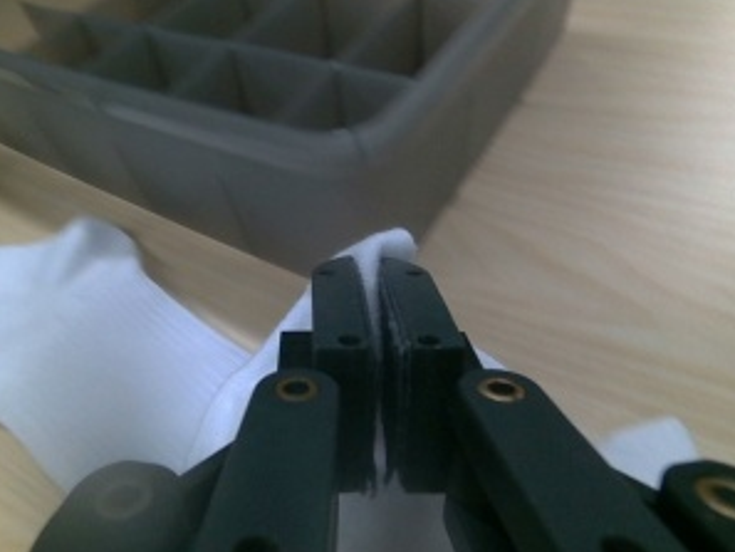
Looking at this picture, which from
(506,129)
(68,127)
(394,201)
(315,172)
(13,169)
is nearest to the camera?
(315,172)

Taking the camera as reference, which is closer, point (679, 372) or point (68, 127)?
point (679, 372)

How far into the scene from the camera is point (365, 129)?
0.138m

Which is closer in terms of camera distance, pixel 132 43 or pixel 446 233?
pixel 446 233

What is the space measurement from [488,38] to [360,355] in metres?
0.125

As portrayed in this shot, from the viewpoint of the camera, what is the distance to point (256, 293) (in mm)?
208

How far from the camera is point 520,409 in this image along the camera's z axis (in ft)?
0.226

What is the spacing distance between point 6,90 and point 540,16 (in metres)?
0.230

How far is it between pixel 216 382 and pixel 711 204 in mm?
197

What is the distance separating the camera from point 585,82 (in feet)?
0.899

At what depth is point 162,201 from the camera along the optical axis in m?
0.224

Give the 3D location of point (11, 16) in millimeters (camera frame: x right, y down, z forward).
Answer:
(-214, -156, 301)

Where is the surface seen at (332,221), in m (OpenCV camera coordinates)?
(-0.011, -0.017, 0.166)

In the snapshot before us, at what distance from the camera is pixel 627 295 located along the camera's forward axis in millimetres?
194

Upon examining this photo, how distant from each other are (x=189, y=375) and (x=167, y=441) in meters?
0.025

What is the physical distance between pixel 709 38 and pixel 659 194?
4.86 inches

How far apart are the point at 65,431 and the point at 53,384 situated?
0.022 meters

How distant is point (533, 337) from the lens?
0.613ft

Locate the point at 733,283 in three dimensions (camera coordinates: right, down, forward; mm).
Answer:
(124, 2, 194)

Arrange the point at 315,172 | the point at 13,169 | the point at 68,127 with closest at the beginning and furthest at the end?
the point at 315,172
the point at 68,127
the point at 13,169

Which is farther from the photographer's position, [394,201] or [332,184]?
[394,201]

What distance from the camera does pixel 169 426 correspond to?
175 millimetres

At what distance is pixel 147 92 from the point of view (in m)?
0.162
